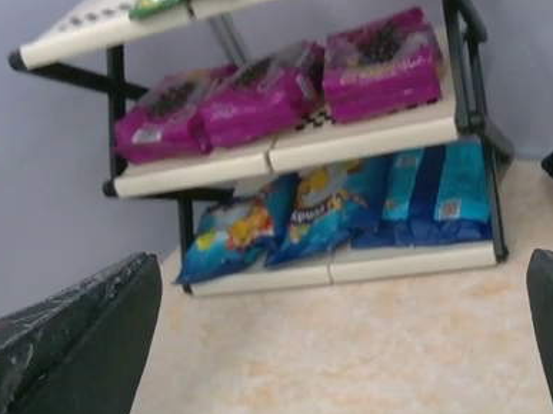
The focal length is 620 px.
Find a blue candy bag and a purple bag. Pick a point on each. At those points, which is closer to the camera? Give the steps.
Blue candy bag: at (243, 223), depth ≈ 92.0 cm
Purple bag: at (263, 99), depth ≈ 72.1 cm
Depths: 72.1 < 92.0
Closer to the camera: purple bag
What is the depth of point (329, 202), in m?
0.892
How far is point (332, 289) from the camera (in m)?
0.863
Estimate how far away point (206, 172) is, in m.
0.764
